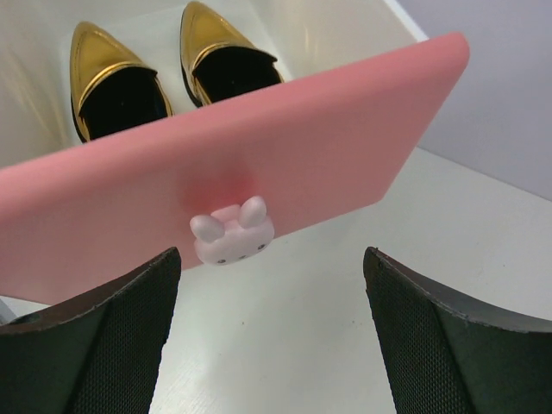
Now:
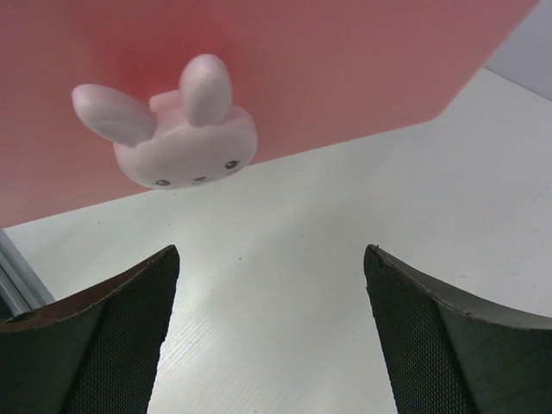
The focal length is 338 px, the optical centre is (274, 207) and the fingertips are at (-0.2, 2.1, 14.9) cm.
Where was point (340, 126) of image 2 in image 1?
[317, 211]
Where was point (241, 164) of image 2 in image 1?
[265, 245]
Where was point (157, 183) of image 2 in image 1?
[218, 261]
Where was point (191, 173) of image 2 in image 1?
[238, 254]
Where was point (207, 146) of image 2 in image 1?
[250, 238]
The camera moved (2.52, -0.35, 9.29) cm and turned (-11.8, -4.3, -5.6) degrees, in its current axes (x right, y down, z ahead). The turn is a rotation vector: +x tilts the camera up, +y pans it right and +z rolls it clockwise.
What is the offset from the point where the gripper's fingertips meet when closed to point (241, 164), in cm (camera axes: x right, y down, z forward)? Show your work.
Same point in image 1: (265, 245)
Lens distortion: small
Corrected for the turn = (265, 245) rotated by (11.8, 4.3, 5.6) degrees = (290, 175)
Disparity in x = 290 − 241 = 49 px
Pixels from centre = 290 − 274 = 16 px
Depth = (focal length × move right − pixels from centre × move ahead) / disparity = (338 × 2.52 − 16 × 9.29) / 49 = (851.76 − 148.64) / 49 = 703.12 / 49 = 14.3 cm
Right of the camera = (x − centre x) × depth / focal length = (241 − 274) × 14.3 / 338 = -1.4 cm
Down from the camera = (y − centre y) × depth / focal length = (164 − 207) × 14.3 / 338 = -1.8 cm
Offset = (right, down, depth) − fingertips = (-1.4, -1.8, 14.3) − (-0.2, 2.1, 14.9) = (-1.2, -3.9, -0.6) cm
Between the fingers? no
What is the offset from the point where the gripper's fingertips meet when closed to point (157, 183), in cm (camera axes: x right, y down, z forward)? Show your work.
Same point in image 1: (218, 261)
Lens distortion: small
Corrected for the turn = (218, 261) rotated by (11.8, 4.3, 5.6) degrees = (243, 186)
Disparity in x = 243 − 157 = 86 px
Pixels from centre = 243 − 274 = -31 px
Depth = (focal length × move right − pixels from centre × move ahead) / disparity = (338 × 2.52 − (-31) × 9.29) / 86 = (851.76 − (-287.99)) / 86 = 1139.75 / 86 = 13.3 cm
Right of the camera = (x − centre x) × depth / focal length = (157 − 274) × 13.3 / 338 = -4.6 cm
Down from the camera = (y − centre y) × depth / focal length = (183 − 207) × 13.3 / 338 = -0.9 cm
Offset = (right, down, depth) − fingertips = (-4.6, -0.9, 13.3) − (-0.2, 2.1, 14.9) = (-4.4, -3.0, -1.6) cm
Between the fingers? no
